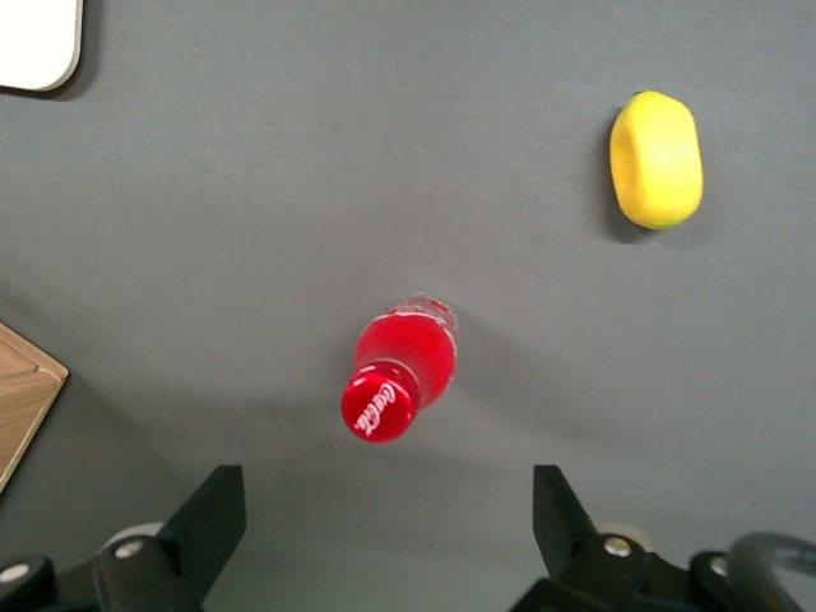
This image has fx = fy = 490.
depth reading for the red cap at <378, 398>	17 centimeters
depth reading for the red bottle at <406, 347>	21 centimeters
